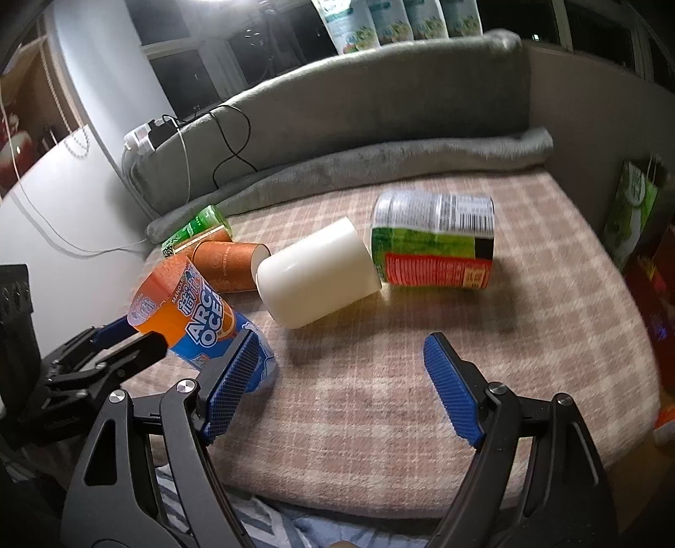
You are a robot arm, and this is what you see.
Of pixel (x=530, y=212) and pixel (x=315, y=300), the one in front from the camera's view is pixel (x=315, y=300).
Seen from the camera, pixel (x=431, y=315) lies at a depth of 20.5 centimeters.
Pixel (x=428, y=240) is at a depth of 17.5 centimeters.
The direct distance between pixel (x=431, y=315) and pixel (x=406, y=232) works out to 7.6 centimeters.
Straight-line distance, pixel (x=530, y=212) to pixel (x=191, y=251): 43.2 centimeters.
